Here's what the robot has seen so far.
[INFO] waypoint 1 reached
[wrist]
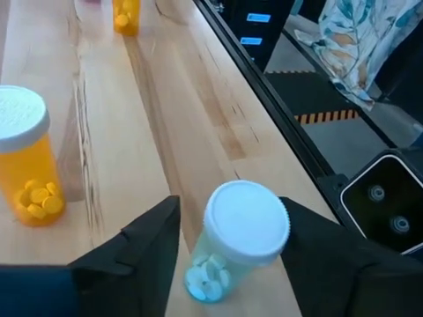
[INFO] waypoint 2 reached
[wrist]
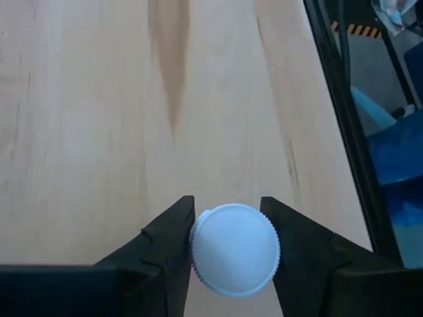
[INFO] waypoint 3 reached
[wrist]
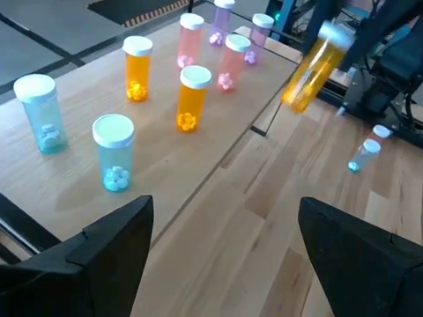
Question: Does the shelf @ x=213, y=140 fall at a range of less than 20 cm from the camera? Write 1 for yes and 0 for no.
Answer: 0

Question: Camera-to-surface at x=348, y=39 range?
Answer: It's roughly 18.5 cm from the lens.

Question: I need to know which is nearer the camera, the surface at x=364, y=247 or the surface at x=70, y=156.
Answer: It looks like the surface at x=364, y=247 is nearer.

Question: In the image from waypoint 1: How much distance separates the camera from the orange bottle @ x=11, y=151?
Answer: Roughly 9.2 cm.

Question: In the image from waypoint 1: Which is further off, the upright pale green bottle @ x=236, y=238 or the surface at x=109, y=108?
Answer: The surface at x=109, y=108 is the farther one.

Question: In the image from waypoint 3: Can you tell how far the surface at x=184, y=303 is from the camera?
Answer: 31.7 cm or so.

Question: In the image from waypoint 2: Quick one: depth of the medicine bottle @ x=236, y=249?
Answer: Looks like 8.3 cm.

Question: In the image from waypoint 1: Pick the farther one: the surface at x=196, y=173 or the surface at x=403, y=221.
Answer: That's the surface at x=196, y=173.

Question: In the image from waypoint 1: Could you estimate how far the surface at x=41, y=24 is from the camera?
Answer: Around 23.8 cm.

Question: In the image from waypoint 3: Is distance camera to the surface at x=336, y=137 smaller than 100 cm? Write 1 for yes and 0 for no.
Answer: 1

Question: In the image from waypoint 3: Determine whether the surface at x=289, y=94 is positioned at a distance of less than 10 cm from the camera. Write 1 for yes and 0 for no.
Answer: 0

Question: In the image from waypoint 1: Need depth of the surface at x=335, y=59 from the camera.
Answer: That's 220.9 cm.

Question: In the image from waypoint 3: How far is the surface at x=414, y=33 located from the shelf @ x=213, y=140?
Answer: It's about 49.2 cm.

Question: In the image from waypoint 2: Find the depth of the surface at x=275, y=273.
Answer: 8.9 cm.

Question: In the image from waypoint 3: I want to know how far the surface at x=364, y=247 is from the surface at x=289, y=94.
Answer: roughly 15.5 cm

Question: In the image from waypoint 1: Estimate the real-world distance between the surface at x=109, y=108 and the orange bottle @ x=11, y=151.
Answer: Approximately 10.4 cm.

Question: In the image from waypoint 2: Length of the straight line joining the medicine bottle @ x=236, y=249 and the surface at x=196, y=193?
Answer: I'd say 8.0 cm.

